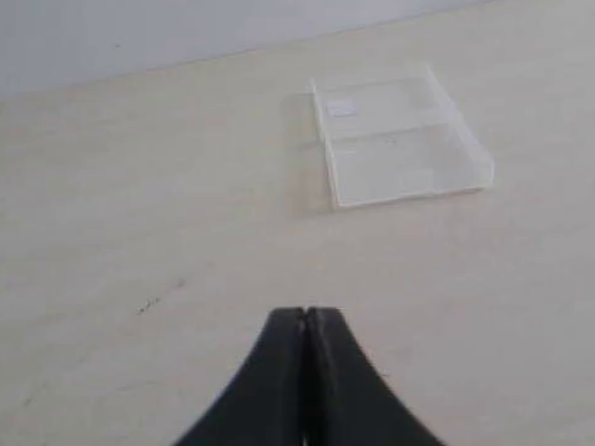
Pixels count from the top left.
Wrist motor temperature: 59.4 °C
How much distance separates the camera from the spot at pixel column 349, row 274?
37.9 cm
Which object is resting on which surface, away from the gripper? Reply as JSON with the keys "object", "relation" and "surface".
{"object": "clear tray", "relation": "on", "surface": "pale tabletop"}
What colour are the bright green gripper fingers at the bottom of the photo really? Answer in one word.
Black
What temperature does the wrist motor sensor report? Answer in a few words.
59.4 °C
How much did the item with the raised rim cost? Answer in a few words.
The photo can't show that.
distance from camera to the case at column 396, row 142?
48.5 cm
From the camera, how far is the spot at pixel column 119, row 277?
40.3 cm
